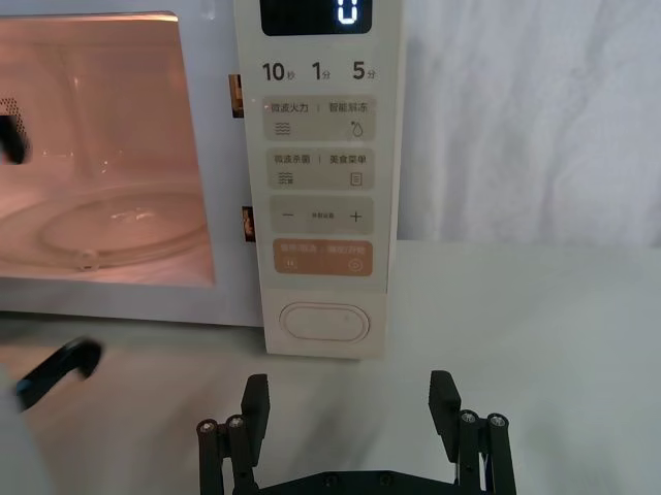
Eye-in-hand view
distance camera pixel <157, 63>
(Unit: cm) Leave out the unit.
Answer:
48.8
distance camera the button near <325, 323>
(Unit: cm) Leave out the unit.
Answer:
26.0
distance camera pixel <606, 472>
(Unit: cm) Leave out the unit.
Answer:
21.0
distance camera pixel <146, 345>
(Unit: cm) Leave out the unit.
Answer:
30.4
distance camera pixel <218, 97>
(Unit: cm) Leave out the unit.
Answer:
21.1
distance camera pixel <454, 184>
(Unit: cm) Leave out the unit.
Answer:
52.4
